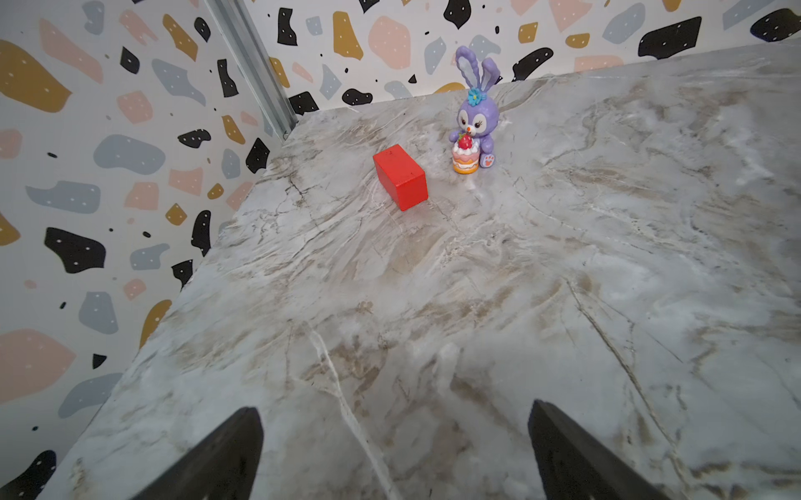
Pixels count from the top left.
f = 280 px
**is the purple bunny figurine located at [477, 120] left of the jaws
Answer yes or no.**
No

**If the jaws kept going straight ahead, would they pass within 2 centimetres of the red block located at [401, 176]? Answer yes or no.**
No

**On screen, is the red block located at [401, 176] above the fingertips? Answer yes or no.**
Yes.

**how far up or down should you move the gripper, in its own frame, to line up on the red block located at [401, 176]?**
It's 1.5 inches up.

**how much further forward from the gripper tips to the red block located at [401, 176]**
Close to 7.4 inches.

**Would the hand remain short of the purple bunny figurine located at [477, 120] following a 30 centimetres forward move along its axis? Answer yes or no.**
No

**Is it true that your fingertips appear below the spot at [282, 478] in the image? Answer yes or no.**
No.

